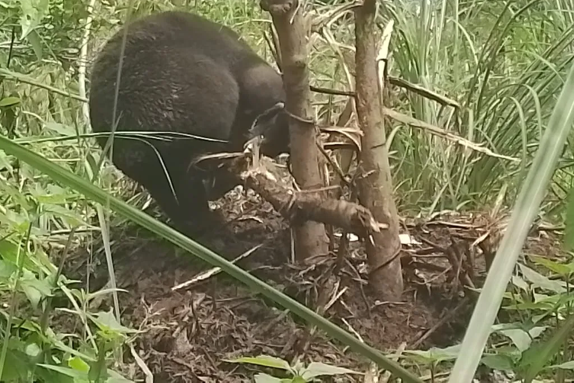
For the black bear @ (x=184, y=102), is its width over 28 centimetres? Yes
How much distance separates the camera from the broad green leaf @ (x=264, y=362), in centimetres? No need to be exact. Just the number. 262
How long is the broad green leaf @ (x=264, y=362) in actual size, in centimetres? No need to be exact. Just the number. 15
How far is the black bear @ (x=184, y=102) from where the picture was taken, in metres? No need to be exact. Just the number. 2.84
